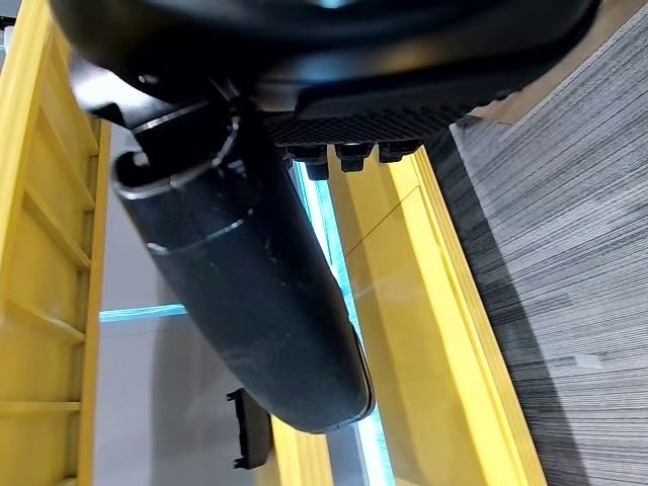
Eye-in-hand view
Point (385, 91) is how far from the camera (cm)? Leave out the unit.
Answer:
5.4
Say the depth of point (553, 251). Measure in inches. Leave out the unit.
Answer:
26.5
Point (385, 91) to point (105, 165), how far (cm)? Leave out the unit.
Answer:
90.7
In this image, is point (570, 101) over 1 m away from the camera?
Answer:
No.
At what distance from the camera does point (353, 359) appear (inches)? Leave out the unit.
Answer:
3.7
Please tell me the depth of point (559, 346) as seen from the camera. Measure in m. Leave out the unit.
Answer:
0.664
